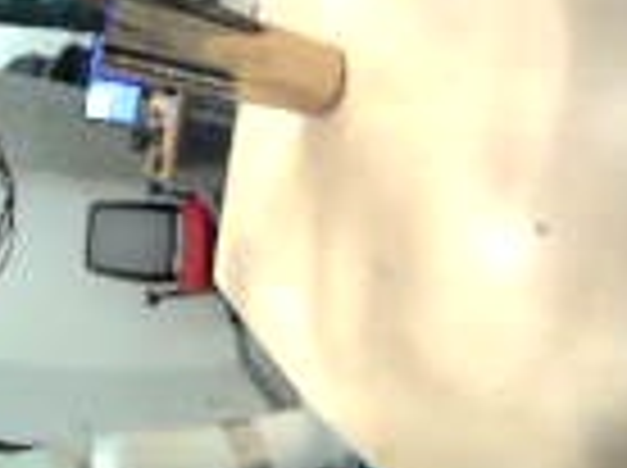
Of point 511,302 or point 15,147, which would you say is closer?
point 511,302

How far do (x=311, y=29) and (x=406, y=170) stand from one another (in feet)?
0.995

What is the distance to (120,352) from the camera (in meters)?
1.921

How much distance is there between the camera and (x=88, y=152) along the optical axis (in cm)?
208.1

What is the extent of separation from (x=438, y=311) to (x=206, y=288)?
1.568 metres

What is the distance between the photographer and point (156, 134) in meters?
1.568

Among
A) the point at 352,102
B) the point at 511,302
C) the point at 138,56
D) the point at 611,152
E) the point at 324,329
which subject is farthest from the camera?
the point at 324,329

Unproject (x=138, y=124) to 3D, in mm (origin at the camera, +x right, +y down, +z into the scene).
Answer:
(-1150, -640, 1997)

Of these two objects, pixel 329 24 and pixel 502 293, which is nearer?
pixel 502 293

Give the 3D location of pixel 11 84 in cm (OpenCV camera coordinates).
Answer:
(-203.2, -79.4, 164.3)

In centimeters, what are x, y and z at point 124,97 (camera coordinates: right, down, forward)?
(-114.3, -73.6, 176.4)

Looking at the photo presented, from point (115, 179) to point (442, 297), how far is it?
2.544 metres

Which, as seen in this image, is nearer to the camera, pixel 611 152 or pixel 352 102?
pixel 611 152

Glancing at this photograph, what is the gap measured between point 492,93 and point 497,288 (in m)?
0.156

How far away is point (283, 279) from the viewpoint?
20.94 inches

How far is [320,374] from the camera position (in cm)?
45.8

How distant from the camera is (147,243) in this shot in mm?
1921

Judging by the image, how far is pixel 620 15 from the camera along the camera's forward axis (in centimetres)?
14.4

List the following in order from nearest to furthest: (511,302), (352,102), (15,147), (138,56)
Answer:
(511,302) < (138,56) < (352,102) < (15,147)

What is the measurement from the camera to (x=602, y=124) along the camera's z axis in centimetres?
17.4

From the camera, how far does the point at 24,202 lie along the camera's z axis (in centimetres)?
187.8

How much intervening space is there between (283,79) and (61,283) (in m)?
2.203

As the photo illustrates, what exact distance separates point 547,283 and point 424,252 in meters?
0.115
